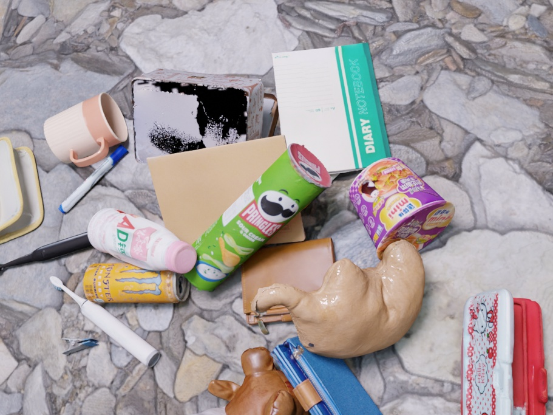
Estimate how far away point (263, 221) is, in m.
0.692
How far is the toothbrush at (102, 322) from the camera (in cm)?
82.0
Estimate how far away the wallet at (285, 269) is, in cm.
75.3
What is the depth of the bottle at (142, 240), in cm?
77.9
